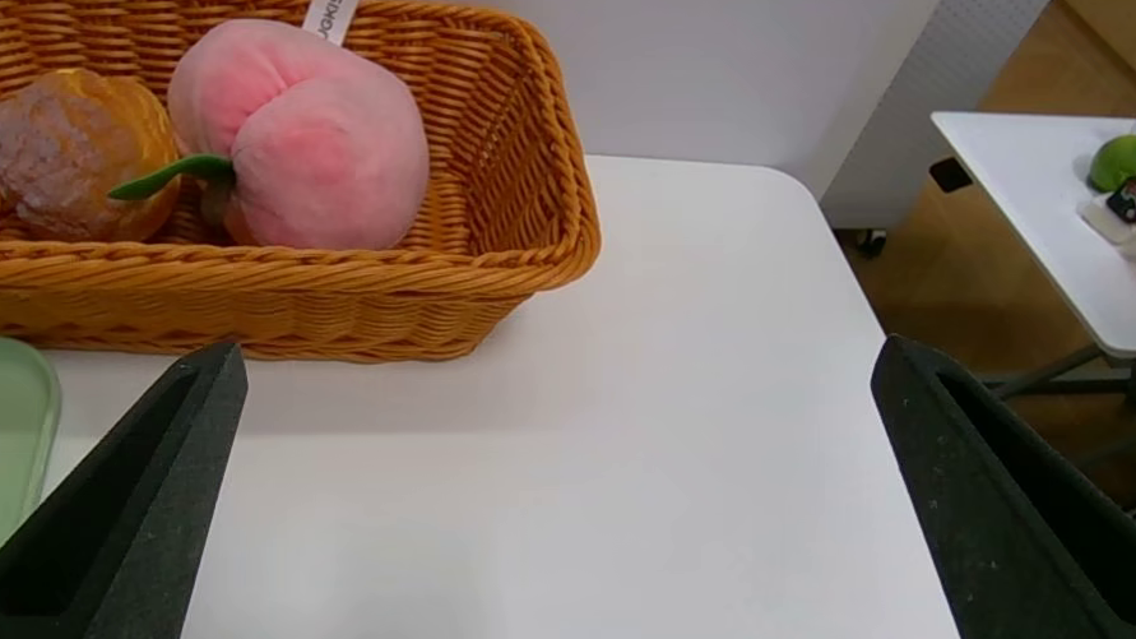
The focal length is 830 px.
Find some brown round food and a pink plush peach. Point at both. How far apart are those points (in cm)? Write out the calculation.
Brown round food: pixel (78, 128), depth ≈ 32.9 cm
Pink plush peach: pixel (288, 105), depth ≈ 33.0 cm
Difference in the image plane ≈ 8.4 cm
Depth difference = 33.0 - 32.9 = 0.1 cm
Straight-line distance = sqrt(difference in the image plane^2 + depth difference^2) = sqrt(8.4^2 + 0.1^2) = 8.4 cm
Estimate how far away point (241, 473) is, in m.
0.343
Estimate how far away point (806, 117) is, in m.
0.512
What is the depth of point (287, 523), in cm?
33.1
